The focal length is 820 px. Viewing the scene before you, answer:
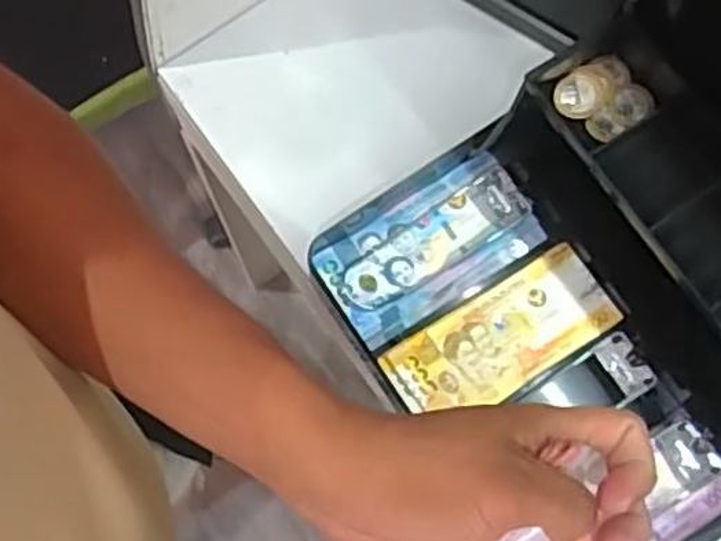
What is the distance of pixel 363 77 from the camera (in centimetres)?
64.7

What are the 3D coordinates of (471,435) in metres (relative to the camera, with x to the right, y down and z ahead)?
(0.044, 0.066, 0.325)

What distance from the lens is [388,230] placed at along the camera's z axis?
1.965ft

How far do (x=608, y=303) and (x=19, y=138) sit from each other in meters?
0.397

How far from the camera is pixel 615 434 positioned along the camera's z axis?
34.3 cm

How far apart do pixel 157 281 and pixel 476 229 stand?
30.7 cm

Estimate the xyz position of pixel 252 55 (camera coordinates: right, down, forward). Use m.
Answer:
(-0.084, -0.165, 0.641)

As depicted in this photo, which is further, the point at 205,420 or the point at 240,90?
the point at 240,90

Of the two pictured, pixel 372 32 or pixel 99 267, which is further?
pixel 372 32

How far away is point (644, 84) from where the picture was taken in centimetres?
53.9

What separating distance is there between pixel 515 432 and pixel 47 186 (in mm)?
216

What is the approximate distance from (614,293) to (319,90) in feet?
0.876

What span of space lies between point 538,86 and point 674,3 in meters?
0.112

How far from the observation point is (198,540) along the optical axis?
1.307 meters

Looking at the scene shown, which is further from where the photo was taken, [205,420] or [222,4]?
[222,4]

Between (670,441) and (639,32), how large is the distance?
264 millimetres

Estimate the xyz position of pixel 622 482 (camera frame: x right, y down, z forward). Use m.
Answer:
(0.105, 0.086, 0.332)

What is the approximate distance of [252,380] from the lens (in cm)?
32.9

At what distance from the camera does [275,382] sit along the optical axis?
328 mm

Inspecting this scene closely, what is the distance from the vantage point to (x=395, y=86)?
25.43 inches

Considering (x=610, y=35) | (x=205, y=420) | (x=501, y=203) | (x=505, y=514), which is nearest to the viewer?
(x=505, y=514)

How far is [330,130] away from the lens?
63.8cm

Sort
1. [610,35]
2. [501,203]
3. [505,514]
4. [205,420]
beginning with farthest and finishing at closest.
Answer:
[501,203] → [610,35] → [205,420] → [505,514]
